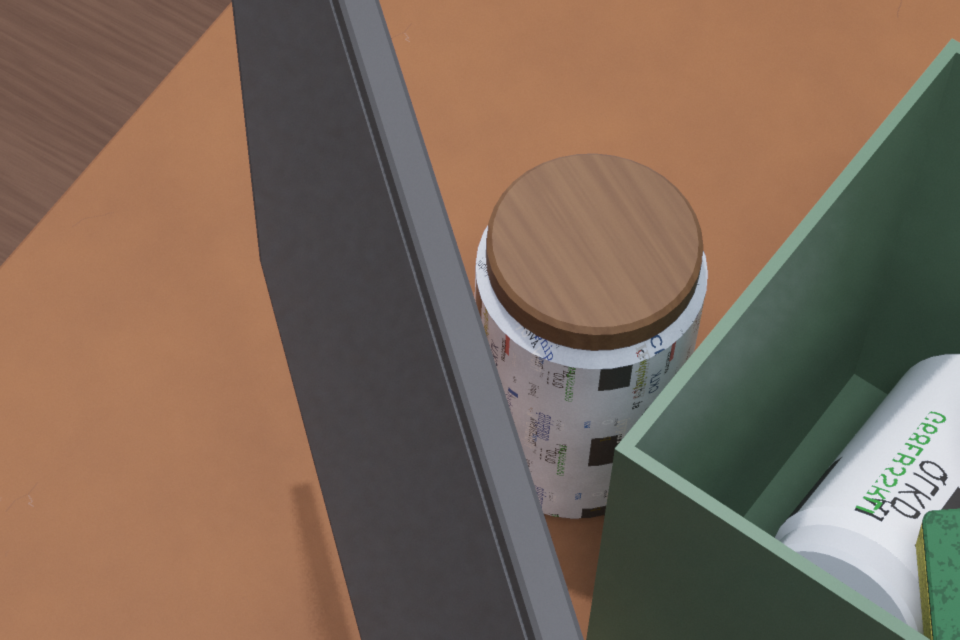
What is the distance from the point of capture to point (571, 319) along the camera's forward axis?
81.6cm

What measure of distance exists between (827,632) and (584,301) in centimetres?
17.0

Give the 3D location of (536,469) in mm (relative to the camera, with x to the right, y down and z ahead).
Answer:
(22, 58, 902)

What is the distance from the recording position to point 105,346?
974 mm

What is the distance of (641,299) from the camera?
32.32 inches

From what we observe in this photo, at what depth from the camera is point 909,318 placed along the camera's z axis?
0.917 metres

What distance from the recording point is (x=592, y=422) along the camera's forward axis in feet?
2.830

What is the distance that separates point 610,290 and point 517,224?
0.043 m

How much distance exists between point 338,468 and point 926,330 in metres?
0.305

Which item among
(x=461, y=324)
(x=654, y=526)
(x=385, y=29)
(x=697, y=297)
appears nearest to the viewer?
(x=461, y=324)

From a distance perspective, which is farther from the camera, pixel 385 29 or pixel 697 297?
pixel 697 297

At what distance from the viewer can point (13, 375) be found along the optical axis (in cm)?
96.6

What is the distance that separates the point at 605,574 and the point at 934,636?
0.109 m

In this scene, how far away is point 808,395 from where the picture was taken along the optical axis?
0.908 meters

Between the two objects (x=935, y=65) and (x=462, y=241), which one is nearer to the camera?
(x=935, y=65)

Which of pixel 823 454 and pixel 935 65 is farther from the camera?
pixel 823 454

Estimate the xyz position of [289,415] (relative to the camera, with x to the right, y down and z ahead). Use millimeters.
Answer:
(-79, 39, 958)

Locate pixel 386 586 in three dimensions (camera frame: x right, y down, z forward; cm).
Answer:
(-2.6, 7.3, 63.8)

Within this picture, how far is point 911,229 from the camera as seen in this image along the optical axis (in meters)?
0.874

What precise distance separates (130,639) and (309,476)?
0.099m

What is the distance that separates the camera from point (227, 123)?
1036 mm

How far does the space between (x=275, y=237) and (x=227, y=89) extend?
0.308m

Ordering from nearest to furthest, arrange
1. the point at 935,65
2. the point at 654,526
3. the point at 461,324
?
1. the point at 461,324
2. the point at 654,526
3. the point at 935,65
